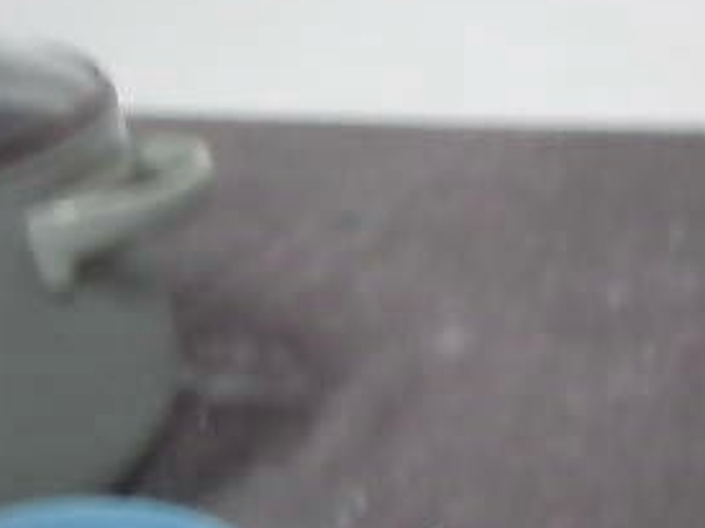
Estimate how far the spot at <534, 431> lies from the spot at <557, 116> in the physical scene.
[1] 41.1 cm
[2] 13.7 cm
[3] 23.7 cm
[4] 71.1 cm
1
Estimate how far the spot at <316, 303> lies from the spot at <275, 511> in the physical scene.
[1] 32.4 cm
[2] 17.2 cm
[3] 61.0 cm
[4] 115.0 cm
2
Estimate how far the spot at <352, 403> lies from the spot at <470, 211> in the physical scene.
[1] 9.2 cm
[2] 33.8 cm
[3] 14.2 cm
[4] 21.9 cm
4
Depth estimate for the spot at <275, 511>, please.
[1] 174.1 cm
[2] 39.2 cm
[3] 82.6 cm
2
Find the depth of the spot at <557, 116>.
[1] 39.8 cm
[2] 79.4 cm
2
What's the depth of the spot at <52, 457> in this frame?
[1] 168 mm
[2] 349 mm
2
